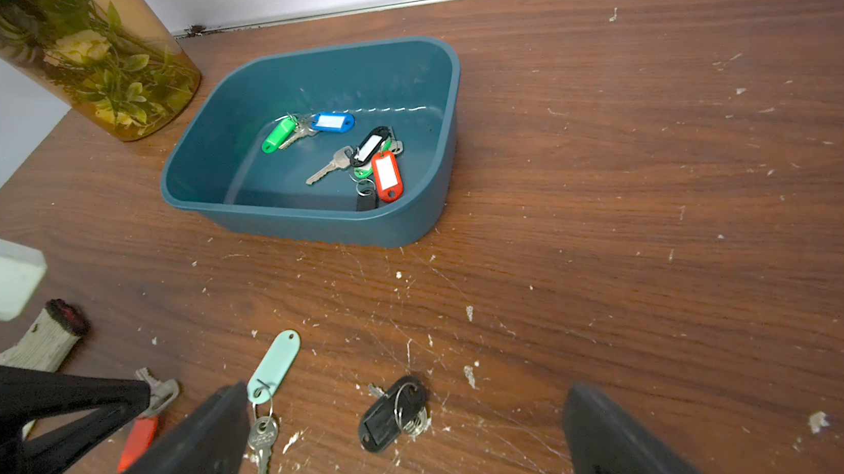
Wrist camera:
Grasp planning: width of the black-tagged key @ column 378, row 431, in centimeters?

Probably around 2.3 cm.

Say how far the green tag @ column 263, row 385 is from the amber vase @ column 79, row 32. Give it in centimeters.

Straight line: 41.6 cm.

What is the longest dimension of the black-tagged key @ column 378, row 431, in centimeters?

It's about 5.1 cm long.

Give me the range from the camera to the green tag @ column 263, row 385. Give it in centimeters.

The green tag @ column 263, row 385 sits about 24.7 cm away.

